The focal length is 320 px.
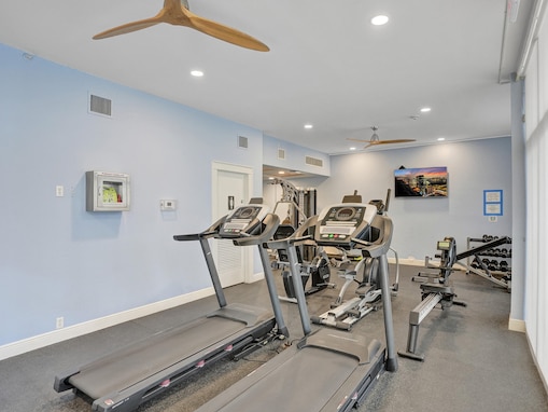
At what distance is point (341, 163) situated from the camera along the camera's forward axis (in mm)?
9031

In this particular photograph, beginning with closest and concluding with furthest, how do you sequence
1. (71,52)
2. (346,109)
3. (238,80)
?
1. (71,52)
2. (238,80)
3. (346,109)

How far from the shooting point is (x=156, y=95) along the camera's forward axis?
4.52 meters

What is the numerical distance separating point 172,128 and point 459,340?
15.0ft

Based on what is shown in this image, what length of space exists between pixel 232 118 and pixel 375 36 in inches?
123

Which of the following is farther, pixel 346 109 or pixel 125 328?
pixel 346 109

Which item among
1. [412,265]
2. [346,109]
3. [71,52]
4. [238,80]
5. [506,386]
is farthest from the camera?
[412,265]

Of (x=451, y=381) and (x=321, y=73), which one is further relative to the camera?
(x=321, y=73)

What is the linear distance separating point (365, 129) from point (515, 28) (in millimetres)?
3648

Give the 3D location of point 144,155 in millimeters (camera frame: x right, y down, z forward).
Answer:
(-1741, -674, 4375)

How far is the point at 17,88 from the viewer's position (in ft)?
10.7

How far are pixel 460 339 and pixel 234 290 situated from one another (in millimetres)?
3487

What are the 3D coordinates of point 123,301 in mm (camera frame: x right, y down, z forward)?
(-1900, 1209, 4056)

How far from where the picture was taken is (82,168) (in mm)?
3718

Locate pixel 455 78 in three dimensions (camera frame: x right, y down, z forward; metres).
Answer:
(2.21, -1.54, 3.81)

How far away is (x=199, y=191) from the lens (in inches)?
202

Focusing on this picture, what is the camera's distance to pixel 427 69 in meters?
3.58

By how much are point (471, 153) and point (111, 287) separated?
7.64m

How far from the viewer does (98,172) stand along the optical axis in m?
3.76

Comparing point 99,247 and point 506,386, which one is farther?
point 99,247

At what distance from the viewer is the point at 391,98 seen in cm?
455

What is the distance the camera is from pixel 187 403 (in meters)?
2.35

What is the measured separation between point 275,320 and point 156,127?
3075mm
